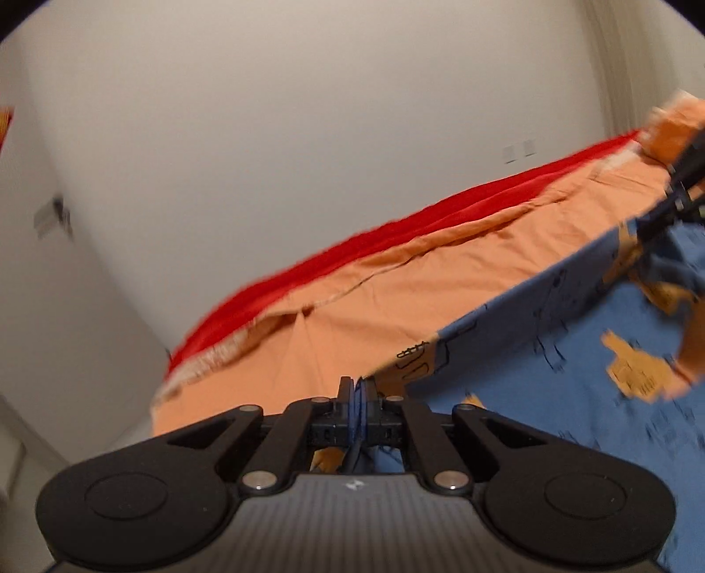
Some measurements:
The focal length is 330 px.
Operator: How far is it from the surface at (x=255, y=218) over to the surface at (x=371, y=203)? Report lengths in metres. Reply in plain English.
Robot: The distance is about 0.51 m.
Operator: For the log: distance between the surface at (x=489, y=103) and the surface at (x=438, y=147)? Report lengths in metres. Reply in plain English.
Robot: Just about 0.40 m.
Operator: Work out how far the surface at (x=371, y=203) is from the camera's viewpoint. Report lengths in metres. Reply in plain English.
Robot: It's roughly 1.43 m from the lens.
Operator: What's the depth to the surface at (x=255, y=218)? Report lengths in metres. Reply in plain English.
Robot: Somewhere near 1.32 m.
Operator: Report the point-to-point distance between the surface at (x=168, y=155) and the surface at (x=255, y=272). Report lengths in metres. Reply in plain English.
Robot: Best guess: 0.66 m.
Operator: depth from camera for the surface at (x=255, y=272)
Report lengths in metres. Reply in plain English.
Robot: The depth is 1.43 m.
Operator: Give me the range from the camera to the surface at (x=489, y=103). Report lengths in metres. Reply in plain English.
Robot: Maybe 1.33 m.
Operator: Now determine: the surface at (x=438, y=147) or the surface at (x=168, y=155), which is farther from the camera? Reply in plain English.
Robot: The surface at (x=438, y=147) is farther.
